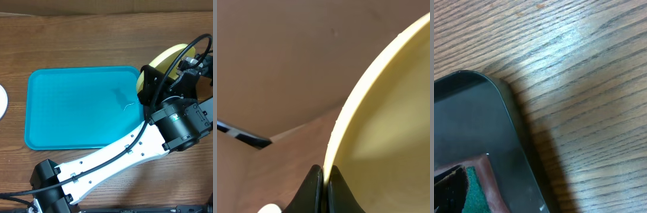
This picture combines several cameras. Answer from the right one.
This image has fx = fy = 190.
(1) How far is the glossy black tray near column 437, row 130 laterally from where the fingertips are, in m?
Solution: 0.117 metres left, approximately.
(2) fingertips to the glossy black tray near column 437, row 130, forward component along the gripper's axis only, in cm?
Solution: The glossy black tray near column 437, row 130: 8.4 centimetres.
